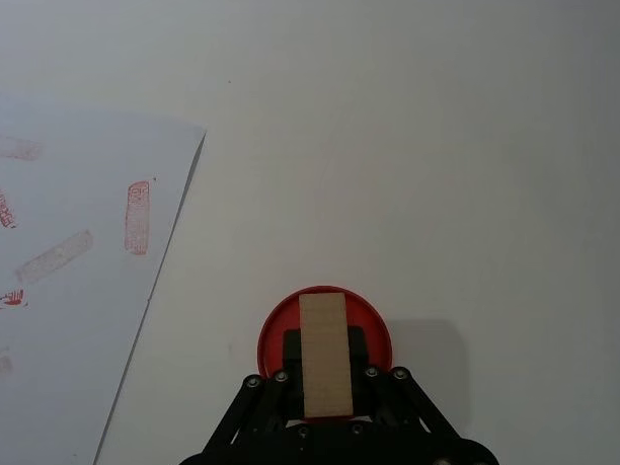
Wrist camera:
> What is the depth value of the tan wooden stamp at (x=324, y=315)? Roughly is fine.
0.15 m
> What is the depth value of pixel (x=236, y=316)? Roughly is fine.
0.22 m
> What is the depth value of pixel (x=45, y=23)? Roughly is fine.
0.28 m
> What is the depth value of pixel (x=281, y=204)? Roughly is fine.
0.24 m
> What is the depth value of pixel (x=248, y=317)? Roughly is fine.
0.22 m
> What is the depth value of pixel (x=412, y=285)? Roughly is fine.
0.22 m
